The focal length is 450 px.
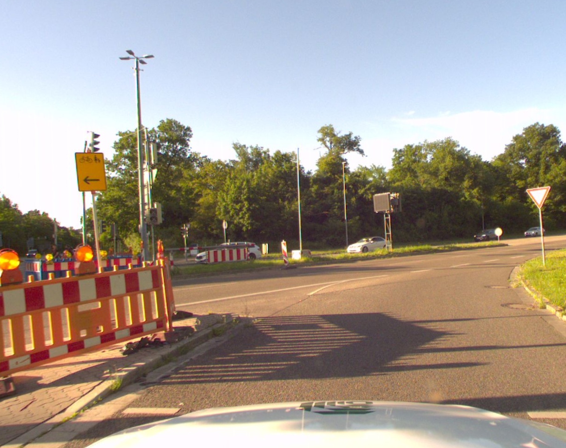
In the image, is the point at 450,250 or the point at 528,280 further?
the point at 450,250

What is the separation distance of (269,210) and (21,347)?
145 feet

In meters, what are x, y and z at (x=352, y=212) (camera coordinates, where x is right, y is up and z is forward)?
(9.10, 1.41, 56.80)

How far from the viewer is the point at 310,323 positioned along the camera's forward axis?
7629 millimetres

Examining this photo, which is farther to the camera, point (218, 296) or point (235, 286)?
point (235, 286)

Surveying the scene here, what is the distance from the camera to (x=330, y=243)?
2108 inches

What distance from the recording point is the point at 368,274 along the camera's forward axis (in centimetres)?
1611

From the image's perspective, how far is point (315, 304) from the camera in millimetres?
9767

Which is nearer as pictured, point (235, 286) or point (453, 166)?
point (235, 286)

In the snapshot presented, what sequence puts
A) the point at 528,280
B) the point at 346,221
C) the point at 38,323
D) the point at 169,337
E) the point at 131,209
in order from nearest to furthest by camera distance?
the point at 169,337 → the point at 38,323 → the point at 528,280 → the point at 346,221 → the point at 131,209

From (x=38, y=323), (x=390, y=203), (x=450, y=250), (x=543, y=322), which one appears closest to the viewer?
(x=543, y=322)

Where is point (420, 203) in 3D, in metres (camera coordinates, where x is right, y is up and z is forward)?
(20.96, 2.97, 66.18)

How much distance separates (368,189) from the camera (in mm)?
61709

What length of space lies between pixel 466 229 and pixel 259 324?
67.4 metres

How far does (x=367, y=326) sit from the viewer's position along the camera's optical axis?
280 inches

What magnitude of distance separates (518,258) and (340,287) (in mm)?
13458

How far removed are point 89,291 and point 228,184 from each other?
4535 centimetres

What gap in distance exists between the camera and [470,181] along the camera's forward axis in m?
68.8

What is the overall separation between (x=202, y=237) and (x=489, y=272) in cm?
4257

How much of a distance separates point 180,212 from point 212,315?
5456 centimetres

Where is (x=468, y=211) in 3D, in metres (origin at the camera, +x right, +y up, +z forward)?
(28.90, 1.93, 67.24)

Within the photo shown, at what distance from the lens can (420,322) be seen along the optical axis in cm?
730

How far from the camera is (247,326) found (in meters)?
7.60
